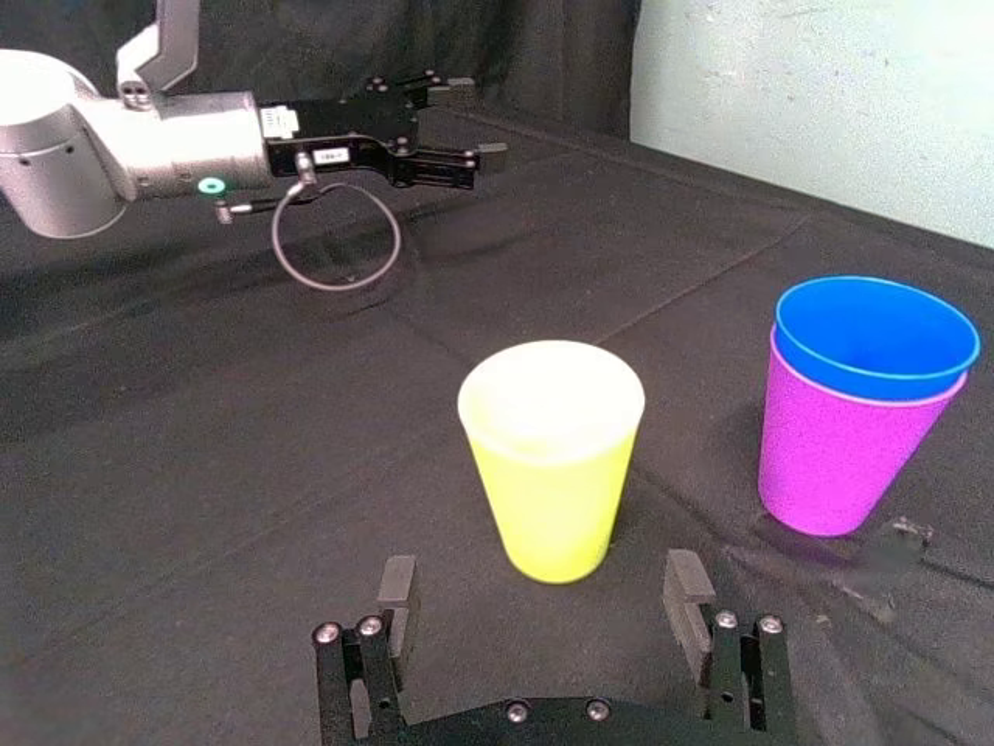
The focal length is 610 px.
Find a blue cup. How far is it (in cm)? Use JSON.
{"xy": [872, 338], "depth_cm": 24.5}
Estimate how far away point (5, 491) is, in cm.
30.9
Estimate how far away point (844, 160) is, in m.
0.732
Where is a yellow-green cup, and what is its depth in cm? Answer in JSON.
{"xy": [550, 411], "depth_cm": 24.1}
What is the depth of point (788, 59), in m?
0.739
